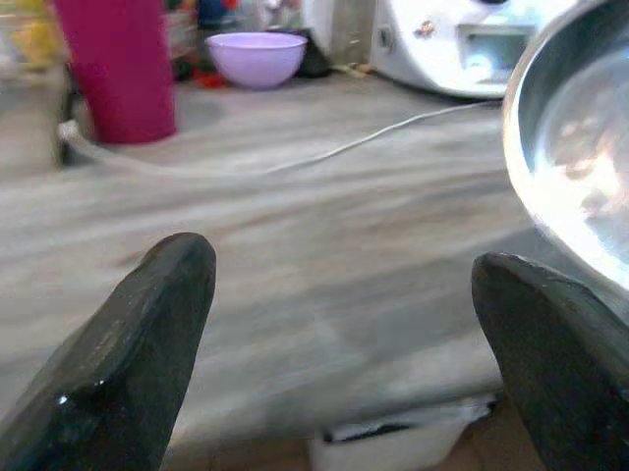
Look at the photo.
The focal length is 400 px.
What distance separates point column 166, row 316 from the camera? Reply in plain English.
The depth is 2.8 inches.
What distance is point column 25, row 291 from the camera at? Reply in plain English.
8.4 inches or so.
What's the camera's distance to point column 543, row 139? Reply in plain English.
Maybe 7.5 inches.
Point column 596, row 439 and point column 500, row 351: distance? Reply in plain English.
Roughly 1.1 inches.
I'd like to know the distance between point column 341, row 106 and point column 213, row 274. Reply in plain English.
About 17.9 inches apart.
